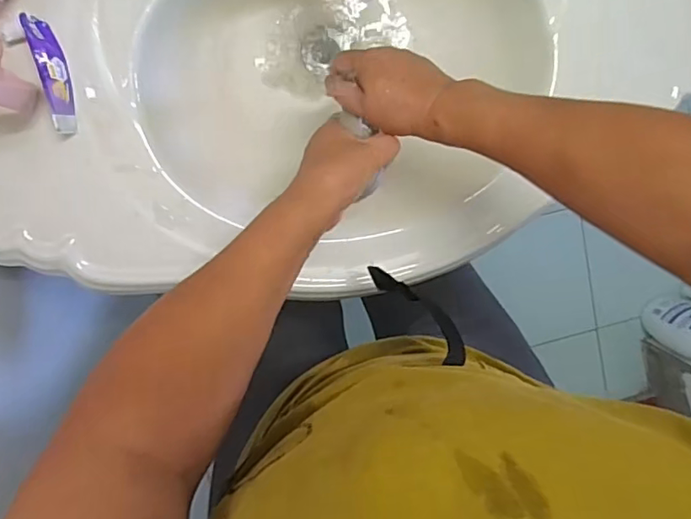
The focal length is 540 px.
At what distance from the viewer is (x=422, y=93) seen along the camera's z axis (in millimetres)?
404

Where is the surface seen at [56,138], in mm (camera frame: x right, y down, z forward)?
(-259, -110, 470)

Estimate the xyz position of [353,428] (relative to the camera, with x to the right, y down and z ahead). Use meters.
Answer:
(0.003, 0.077, 0.270)

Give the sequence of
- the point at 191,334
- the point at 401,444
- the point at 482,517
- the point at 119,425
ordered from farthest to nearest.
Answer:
the point at 191,334 → the point at 119,425 → the point at 401,444 → the point at 482,517

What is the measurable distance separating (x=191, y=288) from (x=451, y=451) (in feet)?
0.58

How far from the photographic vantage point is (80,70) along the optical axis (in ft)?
1.51

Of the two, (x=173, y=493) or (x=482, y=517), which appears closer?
(x=482, y=517)

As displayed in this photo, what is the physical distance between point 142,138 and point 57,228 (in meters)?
0.11

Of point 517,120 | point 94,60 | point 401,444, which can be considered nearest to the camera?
point 401,444

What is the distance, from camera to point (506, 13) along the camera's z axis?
1.817 ft

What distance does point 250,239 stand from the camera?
1.189ft

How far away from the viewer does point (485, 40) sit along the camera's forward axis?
22.83 inches

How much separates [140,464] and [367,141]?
0.27 metres

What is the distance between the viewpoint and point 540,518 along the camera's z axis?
20.3 cm

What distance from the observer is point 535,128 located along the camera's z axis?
338 millimetres

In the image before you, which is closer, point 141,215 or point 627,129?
point 627,129

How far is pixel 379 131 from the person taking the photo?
433 millimetres

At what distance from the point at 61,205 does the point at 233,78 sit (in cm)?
22.8

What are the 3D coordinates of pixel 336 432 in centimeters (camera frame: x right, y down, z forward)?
(-0.5, 8.0, 27.3)

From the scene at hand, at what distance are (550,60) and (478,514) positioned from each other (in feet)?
1.56

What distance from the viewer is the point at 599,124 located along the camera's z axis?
1.000ft

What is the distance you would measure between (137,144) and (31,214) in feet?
0.37

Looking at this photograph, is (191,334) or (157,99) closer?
(191,334)
